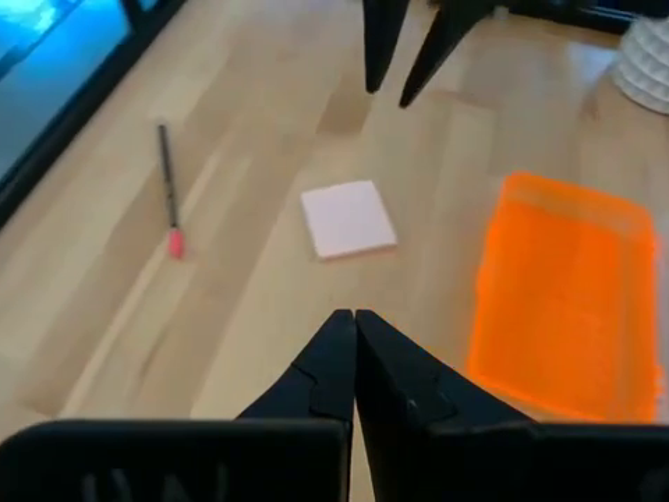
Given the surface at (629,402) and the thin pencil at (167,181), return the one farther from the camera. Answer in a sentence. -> The thin pencil at (167,181) is farther.
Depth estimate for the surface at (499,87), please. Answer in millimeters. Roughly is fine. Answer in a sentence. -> That's 555 mm.
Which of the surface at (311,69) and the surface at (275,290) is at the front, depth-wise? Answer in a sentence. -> The surface at (275,290) is in front.
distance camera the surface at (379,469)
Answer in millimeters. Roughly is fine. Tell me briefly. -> Looks like 79 mm.
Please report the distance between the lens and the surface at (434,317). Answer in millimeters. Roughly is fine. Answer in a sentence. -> I'd estimate 393 mm.
